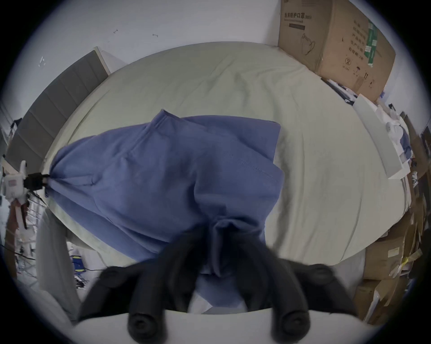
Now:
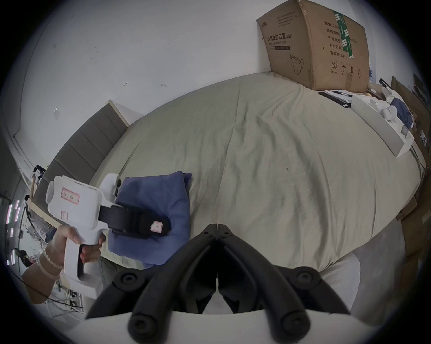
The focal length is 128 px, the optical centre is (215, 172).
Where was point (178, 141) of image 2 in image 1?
[141, 88]
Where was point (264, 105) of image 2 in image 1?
[252, 66]
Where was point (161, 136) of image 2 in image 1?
[129, 83]
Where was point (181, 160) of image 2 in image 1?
[134, 107]
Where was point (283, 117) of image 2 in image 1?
[269, 81]
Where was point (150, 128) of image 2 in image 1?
[125, 75]
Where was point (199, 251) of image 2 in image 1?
on the gripper
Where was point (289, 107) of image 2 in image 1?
[280, 75]
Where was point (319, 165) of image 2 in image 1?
[299, 144]
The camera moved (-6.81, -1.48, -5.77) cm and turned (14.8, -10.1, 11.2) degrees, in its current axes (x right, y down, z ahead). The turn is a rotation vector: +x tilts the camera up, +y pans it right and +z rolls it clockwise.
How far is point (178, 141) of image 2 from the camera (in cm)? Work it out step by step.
Match in image 1: (141, 88)
Lens distortion: too large to triangulate
Depth by eye ≈ 42.9 cm
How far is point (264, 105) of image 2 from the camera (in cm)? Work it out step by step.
Match in image 1: (252, 66)
Lens distortion: too large to triangulate
Depth by eye ≈ 40.4 cm
